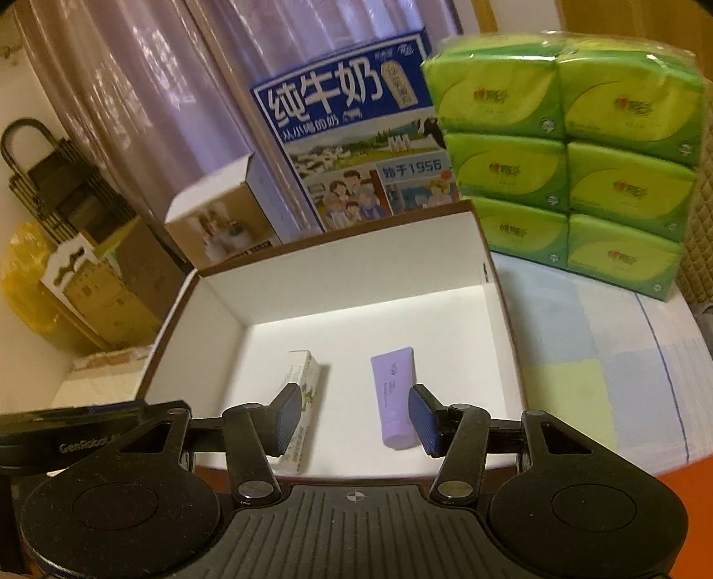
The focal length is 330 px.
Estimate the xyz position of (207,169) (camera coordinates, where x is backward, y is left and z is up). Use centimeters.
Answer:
(-140.0, 68.4, 56.3)

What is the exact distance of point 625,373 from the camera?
24.0 cm

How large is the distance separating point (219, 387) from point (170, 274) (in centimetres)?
95.4

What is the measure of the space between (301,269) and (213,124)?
1.221m

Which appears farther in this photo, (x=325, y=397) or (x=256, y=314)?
(x=256, y=314)

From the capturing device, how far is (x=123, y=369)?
1.011 meters

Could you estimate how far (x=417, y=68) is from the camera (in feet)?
1.014

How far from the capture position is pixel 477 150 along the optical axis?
313 mm

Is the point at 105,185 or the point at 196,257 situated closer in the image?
the point at 196,257

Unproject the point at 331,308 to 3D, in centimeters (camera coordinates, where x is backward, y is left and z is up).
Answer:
(-42.9, 3.1, -2.4)

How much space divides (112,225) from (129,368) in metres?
0.957

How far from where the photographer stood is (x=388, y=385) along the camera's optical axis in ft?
1.049

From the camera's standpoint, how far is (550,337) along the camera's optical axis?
301 millimetres

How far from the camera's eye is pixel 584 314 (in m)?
0.301

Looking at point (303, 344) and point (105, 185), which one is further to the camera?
point (105, 185)

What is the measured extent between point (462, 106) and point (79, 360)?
70.25 inches

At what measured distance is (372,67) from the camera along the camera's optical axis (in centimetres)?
32.0

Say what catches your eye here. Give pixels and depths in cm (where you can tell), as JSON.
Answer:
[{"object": "tube", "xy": [394, 399], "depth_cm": 30.4}, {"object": "carton", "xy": [306, 396]}]
